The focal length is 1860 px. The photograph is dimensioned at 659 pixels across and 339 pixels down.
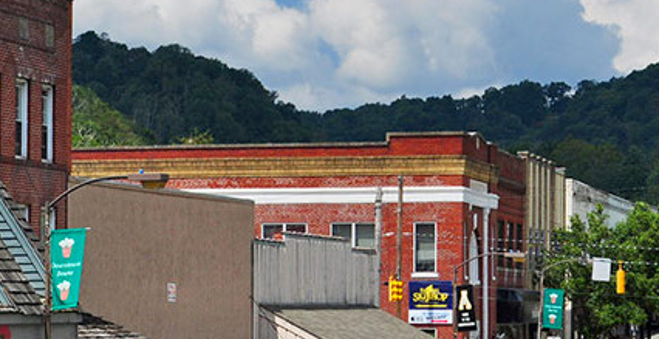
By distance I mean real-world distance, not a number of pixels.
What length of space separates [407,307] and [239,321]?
2226 cm

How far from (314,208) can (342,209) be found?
118 cm

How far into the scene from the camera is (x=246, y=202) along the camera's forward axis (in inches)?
2072

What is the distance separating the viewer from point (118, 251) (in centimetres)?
4390

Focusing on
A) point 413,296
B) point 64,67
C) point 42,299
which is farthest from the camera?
point 413,296

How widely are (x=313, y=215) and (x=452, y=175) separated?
6.08m

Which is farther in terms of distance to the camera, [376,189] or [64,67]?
[376,189]

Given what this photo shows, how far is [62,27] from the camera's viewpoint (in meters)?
44.0

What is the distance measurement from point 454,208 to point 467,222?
3.88 feet

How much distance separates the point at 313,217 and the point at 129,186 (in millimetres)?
32388

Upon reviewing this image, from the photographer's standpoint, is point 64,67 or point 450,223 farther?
point 450,223

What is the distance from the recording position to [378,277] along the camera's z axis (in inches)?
2622

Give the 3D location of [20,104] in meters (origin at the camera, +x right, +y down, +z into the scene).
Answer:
(-6.92, -1.46, 42.15)

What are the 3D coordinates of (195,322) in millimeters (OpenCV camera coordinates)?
(-3458, 3961, 48602)

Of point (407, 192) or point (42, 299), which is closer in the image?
point (42, 299)

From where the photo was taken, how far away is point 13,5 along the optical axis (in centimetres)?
4170

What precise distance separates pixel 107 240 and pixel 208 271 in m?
6.59

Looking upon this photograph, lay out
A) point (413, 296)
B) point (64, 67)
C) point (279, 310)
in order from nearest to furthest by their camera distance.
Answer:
point (64, 67) → point (279, 310) → point (413, 296)

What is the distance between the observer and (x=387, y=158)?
7707 centimetres

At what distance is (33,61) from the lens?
42.6 metres

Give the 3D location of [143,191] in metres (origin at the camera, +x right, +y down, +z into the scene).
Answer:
(-4.52, 0.52, 45.55)

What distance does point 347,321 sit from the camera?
2344 inches

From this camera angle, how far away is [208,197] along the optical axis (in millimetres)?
49381
